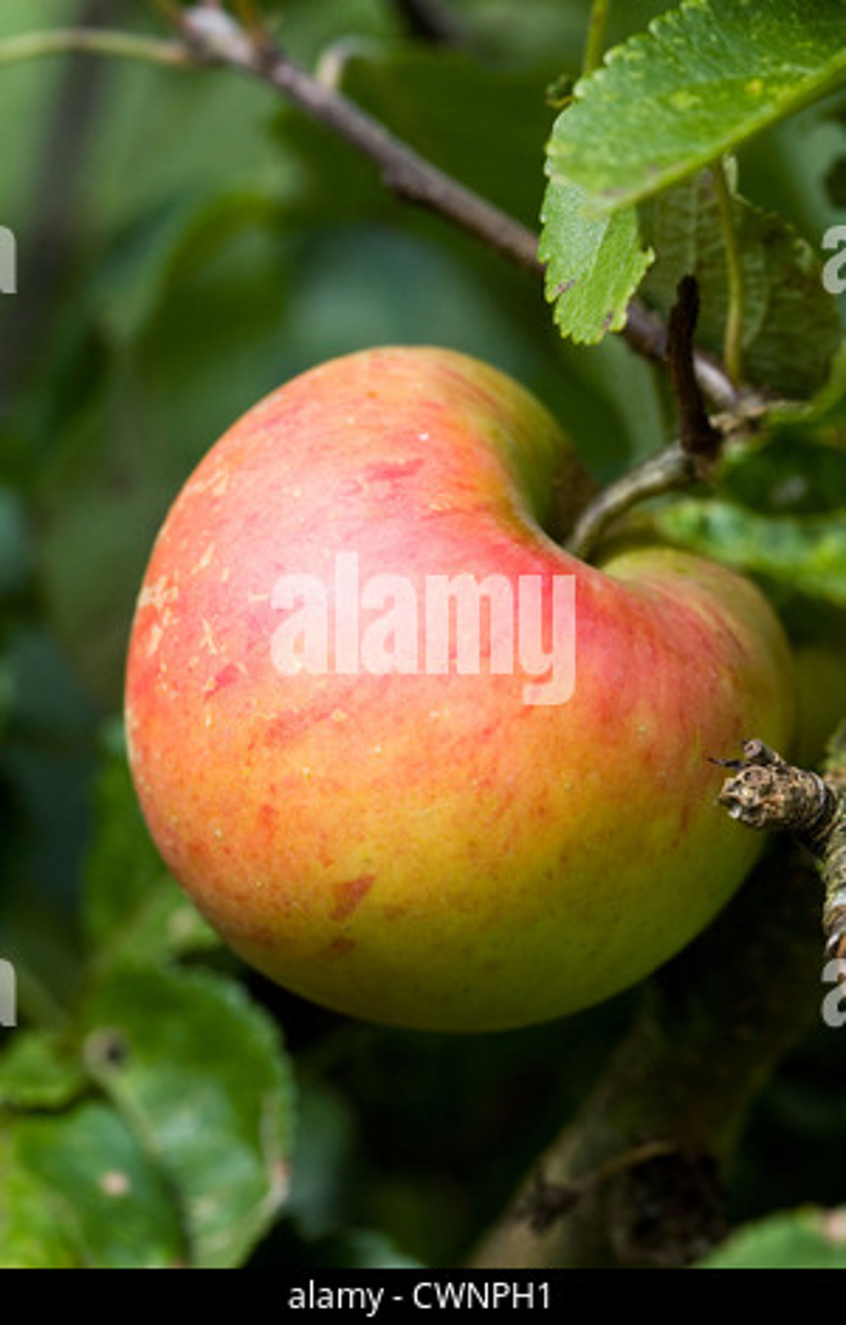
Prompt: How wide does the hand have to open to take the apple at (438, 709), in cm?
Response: 7.4 centimeters

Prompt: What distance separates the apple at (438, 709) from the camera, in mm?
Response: 271 millimeters

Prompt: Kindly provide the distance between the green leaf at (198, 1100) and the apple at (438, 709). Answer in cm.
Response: 9.6 centimeters

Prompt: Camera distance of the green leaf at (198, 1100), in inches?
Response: 13.5 inches

